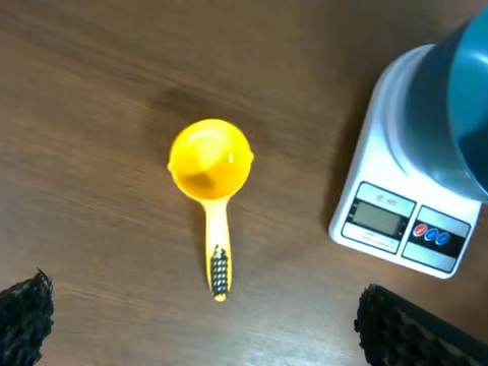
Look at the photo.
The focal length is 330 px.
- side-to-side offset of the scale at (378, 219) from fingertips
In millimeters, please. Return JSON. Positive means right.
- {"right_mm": 160}
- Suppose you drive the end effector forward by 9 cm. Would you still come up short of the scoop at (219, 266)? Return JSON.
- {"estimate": true}
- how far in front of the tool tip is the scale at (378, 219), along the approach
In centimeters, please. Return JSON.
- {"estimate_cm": 19.6}
